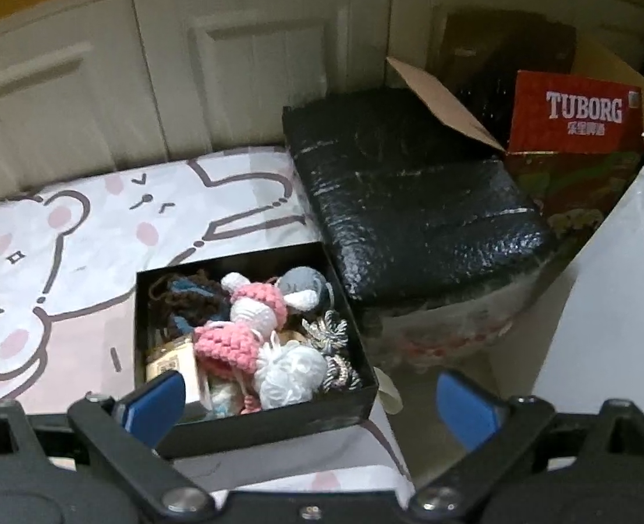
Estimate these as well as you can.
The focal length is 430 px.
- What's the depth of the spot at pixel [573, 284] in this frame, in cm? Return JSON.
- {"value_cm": 41.4}
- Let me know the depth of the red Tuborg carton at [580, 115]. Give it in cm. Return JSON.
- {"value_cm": 43.0}
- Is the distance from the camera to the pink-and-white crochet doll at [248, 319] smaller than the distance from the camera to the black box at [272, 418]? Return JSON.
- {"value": false}
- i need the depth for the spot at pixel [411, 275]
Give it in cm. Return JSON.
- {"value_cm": 38.5}
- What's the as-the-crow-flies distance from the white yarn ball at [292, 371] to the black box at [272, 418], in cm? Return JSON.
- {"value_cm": 4.0}
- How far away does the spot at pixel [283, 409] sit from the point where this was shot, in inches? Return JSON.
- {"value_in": 12.0}
